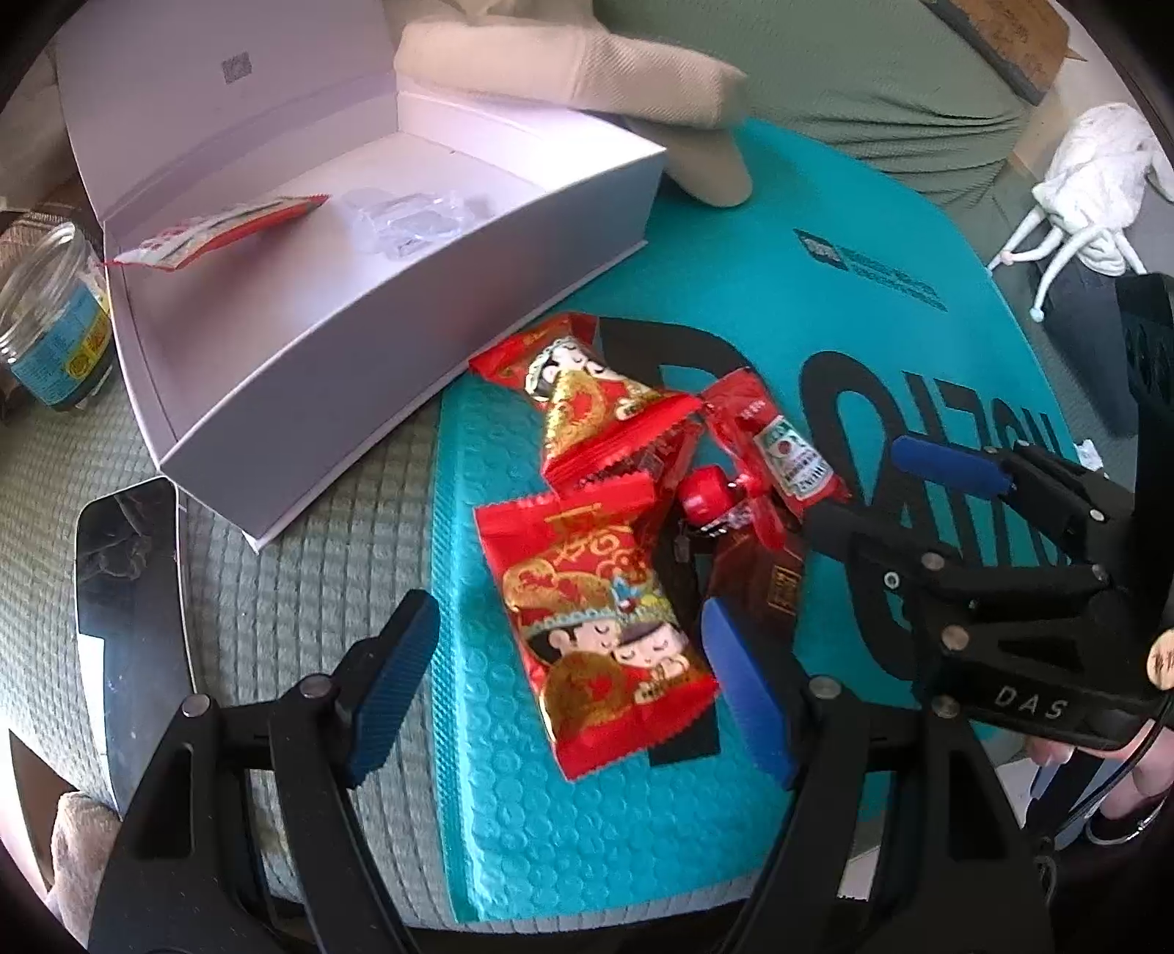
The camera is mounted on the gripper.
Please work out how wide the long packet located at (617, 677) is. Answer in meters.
approx. 0.042m

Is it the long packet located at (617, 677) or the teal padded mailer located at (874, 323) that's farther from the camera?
the teal padded mailer

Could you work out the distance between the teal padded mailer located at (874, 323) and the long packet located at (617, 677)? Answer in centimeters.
approx. 27.0cm

